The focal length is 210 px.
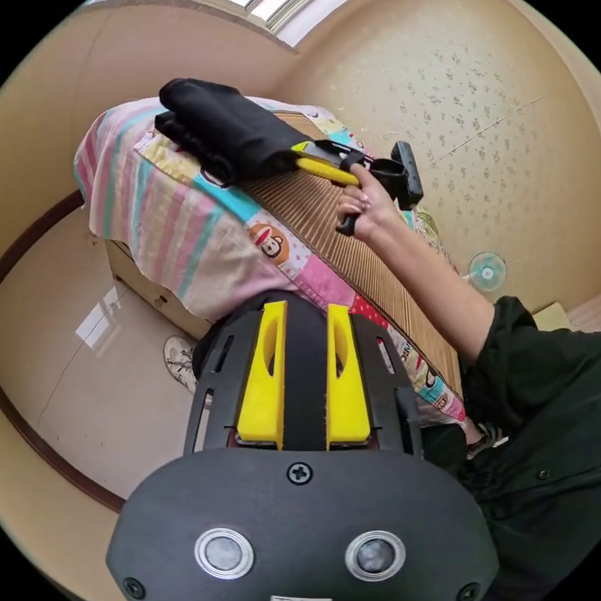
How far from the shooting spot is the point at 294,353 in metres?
0.333

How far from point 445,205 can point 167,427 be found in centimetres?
246.7

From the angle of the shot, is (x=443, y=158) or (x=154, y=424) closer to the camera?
(x=154, y=424)

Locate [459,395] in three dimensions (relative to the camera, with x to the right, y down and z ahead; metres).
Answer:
(0.643, 0.379, 0.658)

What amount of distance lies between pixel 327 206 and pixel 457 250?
1.949 m

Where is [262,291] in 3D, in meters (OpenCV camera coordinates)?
(-0.073, -0.016, 0.398)

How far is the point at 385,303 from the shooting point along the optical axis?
509mm

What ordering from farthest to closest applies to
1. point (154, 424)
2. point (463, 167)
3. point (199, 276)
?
point (463, 167) → point (154, 424) → point (199, 276)

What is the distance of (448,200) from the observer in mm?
1520

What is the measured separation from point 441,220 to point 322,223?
1.826 metres

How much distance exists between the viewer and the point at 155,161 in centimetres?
27.7

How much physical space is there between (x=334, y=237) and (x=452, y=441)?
0.867 meters

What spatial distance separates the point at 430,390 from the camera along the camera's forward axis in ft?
1.827

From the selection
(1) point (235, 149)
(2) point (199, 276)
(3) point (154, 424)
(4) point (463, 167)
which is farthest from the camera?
(4) point (463, 167)

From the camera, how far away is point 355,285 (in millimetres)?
459

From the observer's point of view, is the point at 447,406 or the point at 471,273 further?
the point at 471,273

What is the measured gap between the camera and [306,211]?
46.5cm

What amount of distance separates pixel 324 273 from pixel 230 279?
18.5 cm

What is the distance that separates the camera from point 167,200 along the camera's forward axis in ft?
1.041

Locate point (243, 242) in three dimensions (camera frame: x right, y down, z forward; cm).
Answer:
(-9.9, -10.0, 35.2)

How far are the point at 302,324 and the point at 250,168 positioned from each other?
287 mm

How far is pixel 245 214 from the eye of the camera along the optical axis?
1.111ft

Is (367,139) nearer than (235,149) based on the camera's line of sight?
No
